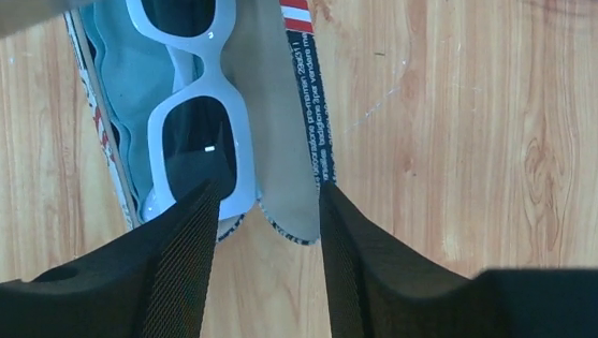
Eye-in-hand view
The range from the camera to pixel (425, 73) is 0.29 meters.
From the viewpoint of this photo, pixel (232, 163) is 0.21 meters away.
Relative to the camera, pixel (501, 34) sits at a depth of 0.30 meters.
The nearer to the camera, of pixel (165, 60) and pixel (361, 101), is pixel (165, 60).
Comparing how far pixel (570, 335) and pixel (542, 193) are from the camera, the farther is pixel (542, 193).
